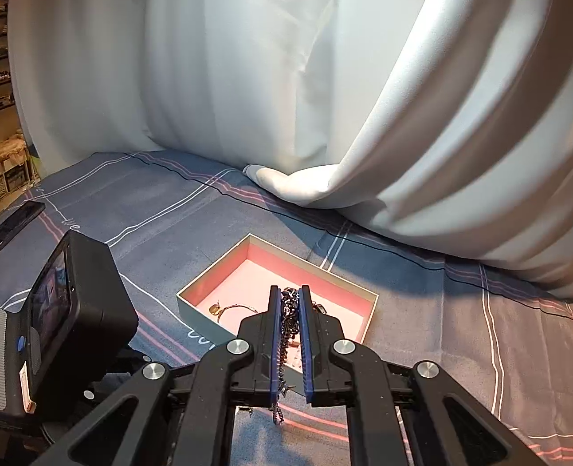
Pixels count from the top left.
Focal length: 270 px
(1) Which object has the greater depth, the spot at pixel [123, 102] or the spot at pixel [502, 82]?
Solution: the spot at pixel [123, 102]
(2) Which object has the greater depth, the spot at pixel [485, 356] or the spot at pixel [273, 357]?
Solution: the spot at pixel [485, 356]
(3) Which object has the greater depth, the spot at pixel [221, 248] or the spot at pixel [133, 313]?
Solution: the spot at pixel [221, 248]
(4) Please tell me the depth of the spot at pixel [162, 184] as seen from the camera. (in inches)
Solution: approximately 22.1 inches
